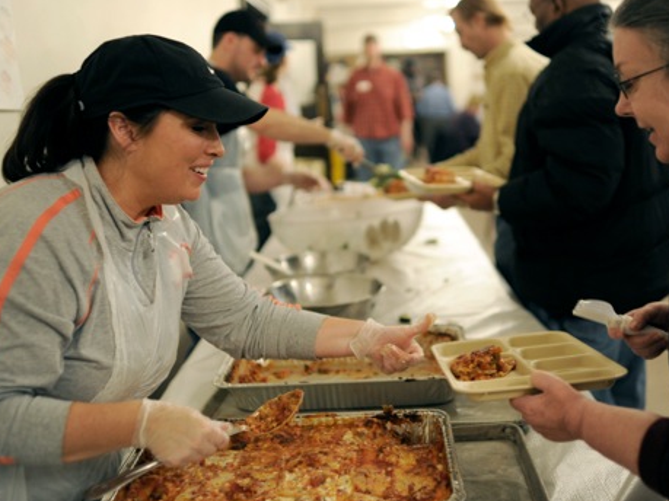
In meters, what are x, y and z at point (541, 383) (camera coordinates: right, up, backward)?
(0.34, -0.22, -1.01)

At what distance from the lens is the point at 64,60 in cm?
208

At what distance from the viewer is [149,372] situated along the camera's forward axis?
1226 mm

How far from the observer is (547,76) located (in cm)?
201

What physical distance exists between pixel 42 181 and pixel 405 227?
1.92 m

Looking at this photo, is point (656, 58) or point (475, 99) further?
point (475, 99)

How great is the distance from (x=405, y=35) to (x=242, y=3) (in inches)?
345

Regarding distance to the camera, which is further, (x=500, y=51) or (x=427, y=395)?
(x=500, y=51)

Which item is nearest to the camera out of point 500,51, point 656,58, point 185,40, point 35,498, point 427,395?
point 656,58

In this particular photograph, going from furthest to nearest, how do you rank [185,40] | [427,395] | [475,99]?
1. [475,99]
2. [185,40]
3. [427,395]

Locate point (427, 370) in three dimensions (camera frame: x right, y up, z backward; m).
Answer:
(0.24, -0.31, -1.59)

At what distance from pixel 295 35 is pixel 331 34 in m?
7.55

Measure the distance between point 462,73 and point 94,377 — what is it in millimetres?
13499

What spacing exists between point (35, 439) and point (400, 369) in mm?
732

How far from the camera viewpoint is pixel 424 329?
1.43 meters

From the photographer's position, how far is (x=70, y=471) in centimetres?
116

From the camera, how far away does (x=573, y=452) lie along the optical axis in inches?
49.3

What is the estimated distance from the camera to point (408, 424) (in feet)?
4.23

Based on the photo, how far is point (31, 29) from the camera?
1884 mm

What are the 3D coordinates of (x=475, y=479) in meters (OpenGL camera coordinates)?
(0.28, -0.45, -1.20)

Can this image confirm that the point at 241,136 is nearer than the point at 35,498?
No

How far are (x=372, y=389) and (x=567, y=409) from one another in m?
0.59

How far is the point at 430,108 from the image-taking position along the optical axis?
9735 mm
